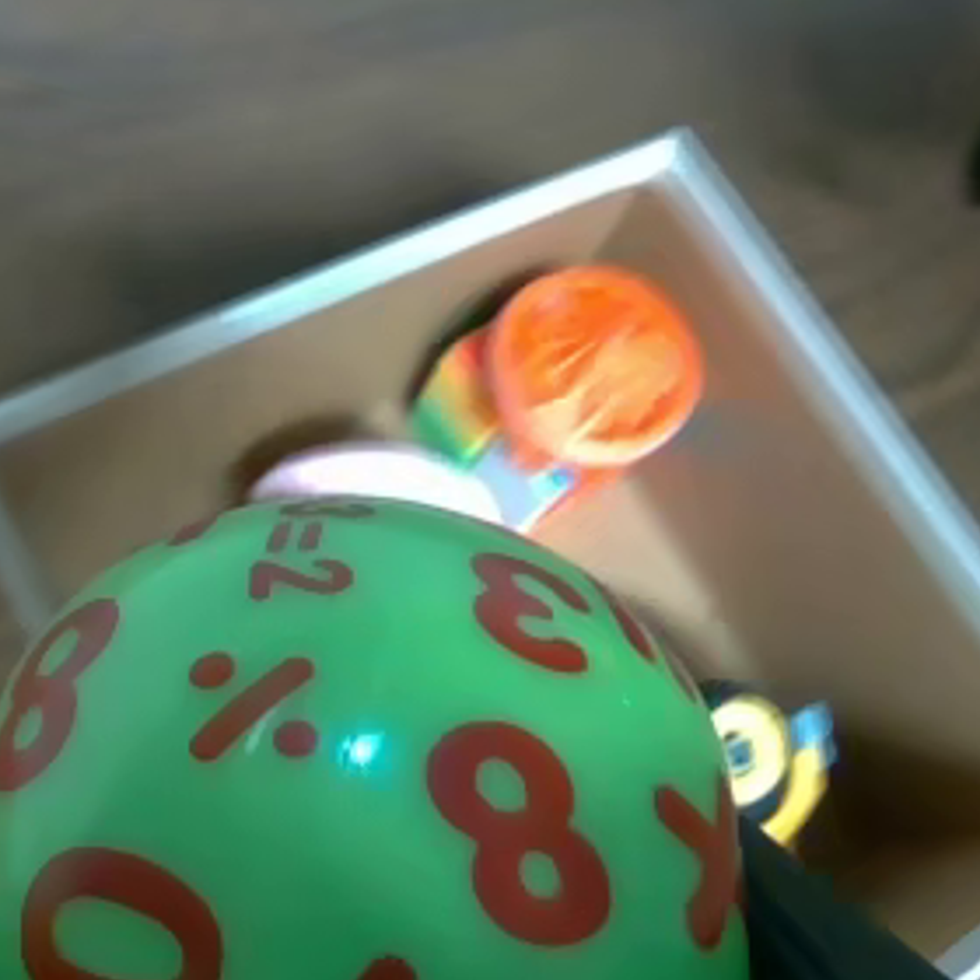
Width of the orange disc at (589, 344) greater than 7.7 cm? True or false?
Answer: False
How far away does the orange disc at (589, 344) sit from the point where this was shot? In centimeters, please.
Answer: About 27.4 cm
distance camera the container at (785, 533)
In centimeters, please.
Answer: About 29.2 cm
